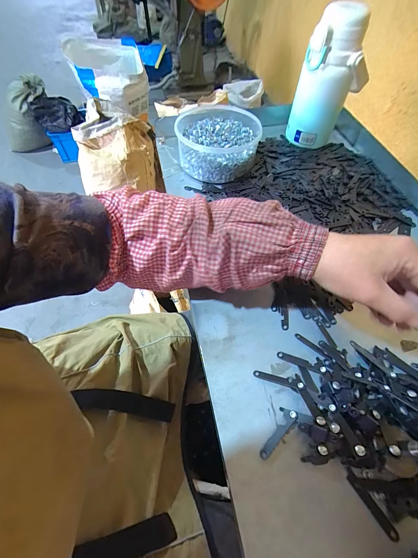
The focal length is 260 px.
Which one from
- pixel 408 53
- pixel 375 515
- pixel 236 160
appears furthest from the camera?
pixel 408 53

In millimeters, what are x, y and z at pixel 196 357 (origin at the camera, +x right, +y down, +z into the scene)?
(-25, 158, 514)

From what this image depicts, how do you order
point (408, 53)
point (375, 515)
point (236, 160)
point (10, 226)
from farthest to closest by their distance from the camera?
point (408, 53) > point (236, 160) > point (375, 515) > point (10, 226)

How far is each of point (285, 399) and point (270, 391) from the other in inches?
0.63

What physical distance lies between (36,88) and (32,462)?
7.334 feet

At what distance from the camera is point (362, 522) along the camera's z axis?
21.5 cm

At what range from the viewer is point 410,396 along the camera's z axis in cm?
25.4

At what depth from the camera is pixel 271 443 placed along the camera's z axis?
0.24 m

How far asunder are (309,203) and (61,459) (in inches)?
17.18

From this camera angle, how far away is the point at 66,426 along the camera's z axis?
0.751 feet

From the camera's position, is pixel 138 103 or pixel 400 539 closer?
pixel 400 539

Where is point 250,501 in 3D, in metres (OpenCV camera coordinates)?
(0.036, 0.193, 0.222)

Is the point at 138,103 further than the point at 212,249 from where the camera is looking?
Yes

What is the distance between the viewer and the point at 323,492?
224 mm

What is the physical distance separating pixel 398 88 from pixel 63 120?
6.234 feet

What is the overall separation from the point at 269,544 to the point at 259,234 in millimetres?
259

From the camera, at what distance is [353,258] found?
0.23 m

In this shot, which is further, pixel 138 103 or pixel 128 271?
pixel 138 103

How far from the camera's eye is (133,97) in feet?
4.24

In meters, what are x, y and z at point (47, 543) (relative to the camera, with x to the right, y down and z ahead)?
(-0.114, 0.187, 0.181)

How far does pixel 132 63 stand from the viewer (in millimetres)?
1318

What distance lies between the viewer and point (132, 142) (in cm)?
107.9

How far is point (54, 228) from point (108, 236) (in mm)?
47
